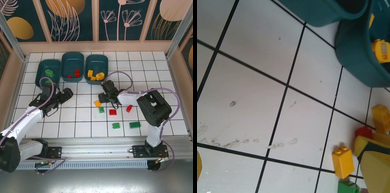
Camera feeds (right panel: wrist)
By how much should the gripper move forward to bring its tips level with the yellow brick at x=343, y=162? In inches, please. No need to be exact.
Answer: It's 5 inches.
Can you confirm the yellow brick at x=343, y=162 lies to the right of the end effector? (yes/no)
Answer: yes
